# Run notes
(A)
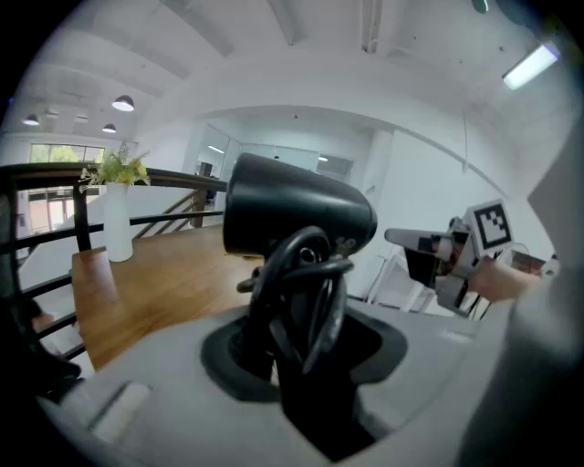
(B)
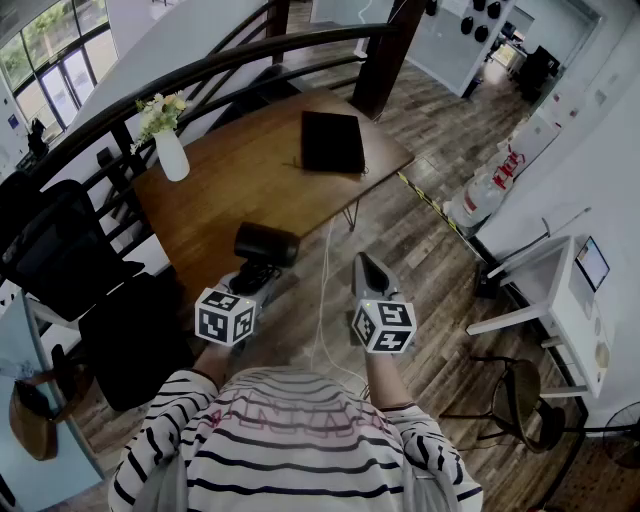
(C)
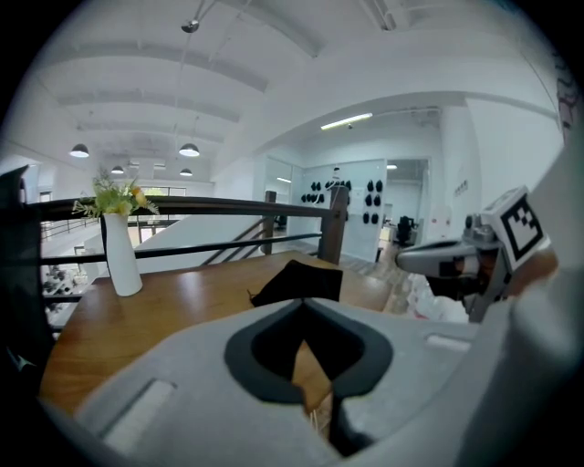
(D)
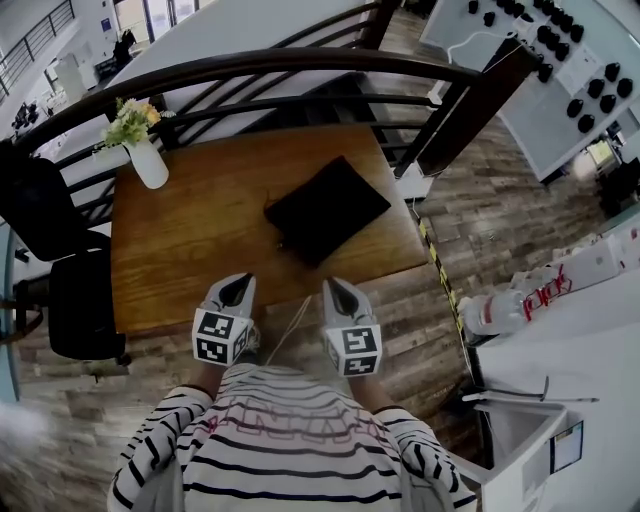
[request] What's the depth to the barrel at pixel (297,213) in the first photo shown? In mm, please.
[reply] 100 millimeters.
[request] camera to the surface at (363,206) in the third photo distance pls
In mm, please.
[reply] 3215 millimeters.
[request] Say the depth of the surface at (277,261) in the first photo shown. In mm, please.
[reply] 78 millimeters.
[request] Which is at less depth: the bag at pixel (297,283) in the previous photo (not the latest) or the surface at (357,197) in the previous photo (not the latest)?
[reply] The bag at pixel (297,283) in the previous photo (not the latest).
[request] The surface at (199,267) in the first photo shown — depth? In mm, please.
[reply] 406 millimeters.
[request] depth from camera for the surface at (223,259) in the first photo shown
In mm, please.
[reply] 504 millimeters.
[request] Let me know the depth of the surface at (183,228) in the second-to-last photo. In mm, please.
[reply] 1576 millimeters.
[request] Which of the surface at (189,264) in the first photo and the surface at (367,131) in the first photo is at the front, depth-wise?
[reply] The surface at (189,264) in the first photo.
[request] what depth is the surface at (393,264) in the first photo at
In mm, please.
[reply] 1487 millimeters.
